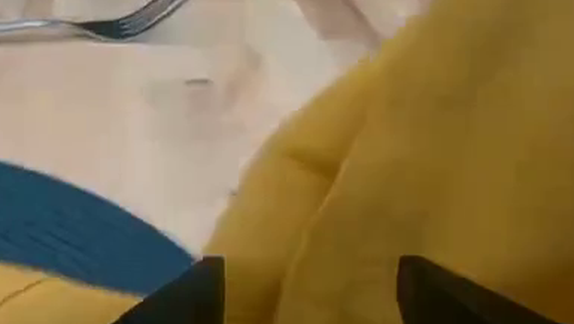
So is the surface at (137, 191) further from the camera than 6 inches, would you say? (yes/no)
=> yes
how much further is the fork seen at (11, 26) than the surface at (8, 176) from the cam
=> 3.8 inches
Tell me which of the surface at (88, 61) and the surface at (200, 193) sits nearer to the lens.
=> the surface at (200, 193)
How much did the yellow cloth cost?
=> I can't tell its price from the photo.
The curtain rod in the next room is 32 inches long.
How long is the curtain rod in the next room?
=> The curtain rod is 32 inches long.
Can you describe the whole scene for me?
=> A large piece of yellow fabric spreads over much of a pale, light-coloured surface, mainly on the right side. Part of a metal fork is at the top left, and something blue with a curved edge is at the lower left. The dark tips of my gripper reach in from the bottom, and the image is somewhat blurry.
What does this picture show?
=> It shows a pale surface partly covered by a yellow cloth, with a metal fork and a blue curved shape at the left and my dark gripper fingers at the bottom.
